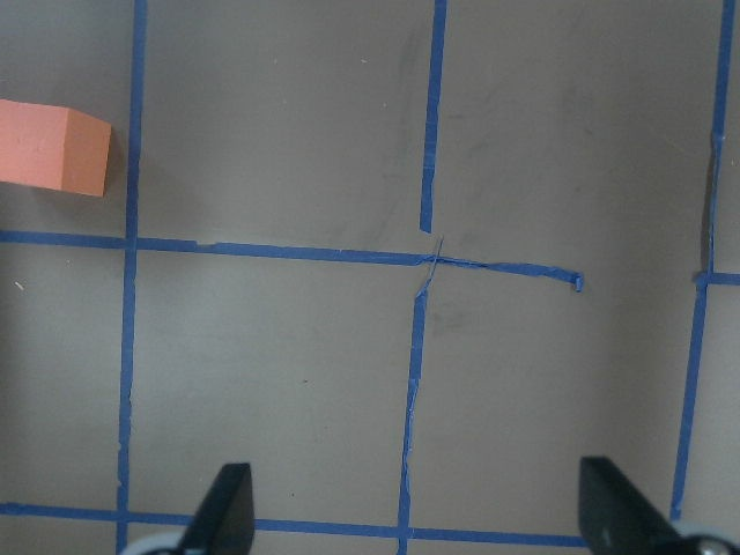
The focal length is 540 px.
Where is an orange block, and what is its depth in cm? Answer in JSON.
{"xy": [52, 145], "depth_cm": 38.1}
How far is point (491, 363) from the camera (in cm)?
45.5
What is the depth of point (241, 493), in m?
0.133
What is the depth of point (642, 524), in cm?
11.1
